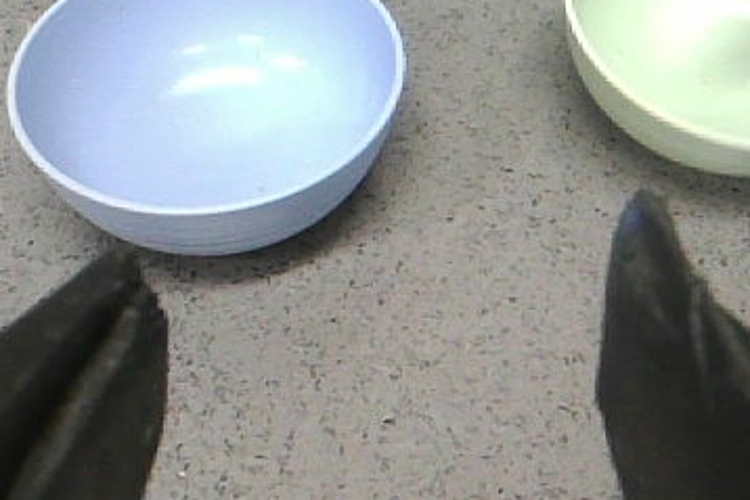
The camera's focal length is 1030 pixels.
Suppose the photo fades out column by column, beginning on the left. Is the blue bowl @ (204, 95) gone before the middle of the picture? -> yes
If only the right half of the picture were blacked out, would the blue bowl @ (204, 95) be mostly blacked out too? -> no
